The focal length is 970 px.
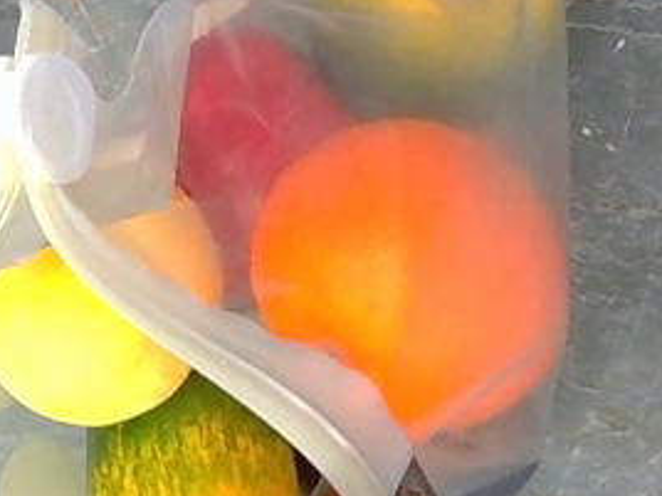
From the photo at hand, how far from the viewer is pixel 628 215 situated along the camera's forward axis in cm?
35.7

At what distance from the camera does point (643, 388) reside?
0.365m

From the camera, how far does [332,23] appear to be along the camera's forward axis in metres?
0.346

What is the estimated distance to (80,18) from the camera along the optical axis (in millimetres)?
357

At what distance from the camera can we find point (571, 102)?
352 mm

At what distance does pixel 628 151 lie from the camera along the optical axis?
35.3 cm
